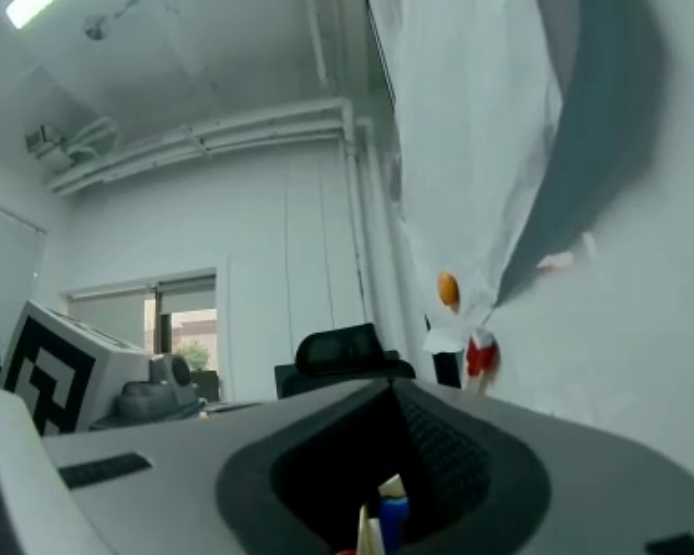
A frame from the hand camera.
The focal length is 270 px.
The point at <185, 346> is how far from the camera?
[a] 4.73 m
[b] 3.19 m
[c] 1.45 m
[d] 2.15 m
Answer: [d] 2.15 m
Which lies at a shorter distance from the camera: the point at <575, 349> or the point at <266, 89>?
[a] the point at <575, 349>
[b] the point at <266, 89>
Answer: [a] the point at <575, 349>
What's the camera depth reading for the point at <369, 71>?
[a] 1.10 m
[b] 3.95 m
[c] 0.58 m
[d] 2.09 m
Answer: [d] 2.09 m
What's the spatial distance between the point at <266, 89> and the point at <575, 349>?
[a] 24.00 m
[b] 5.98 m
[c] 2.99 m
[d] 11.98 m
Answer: [c] 2.99 m
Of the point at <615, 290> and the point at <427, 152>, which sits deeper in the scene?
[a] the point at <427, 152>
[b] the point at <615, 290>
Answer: [a] the point at <427, 152>
